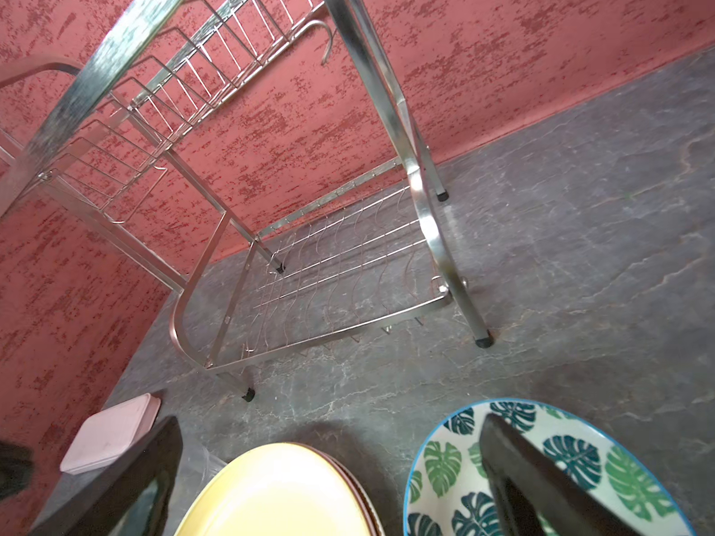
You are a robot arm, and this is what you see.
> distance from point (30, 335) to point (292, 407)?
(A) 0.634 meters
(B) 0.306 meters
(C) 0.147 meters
A
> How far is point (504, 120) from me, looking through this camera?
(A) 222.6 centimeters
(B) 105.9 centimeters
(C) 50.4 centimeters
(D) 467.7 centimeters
C
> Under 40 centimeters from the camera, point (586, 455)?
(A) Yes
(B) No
A
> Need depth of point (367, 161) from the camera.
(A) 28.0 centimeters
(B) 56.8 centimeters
B
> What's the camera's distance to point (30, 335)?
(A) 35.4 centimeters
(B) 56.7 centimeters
B
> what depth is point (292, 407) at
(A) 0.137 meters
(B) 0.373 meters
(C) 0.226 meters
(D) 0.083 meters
B
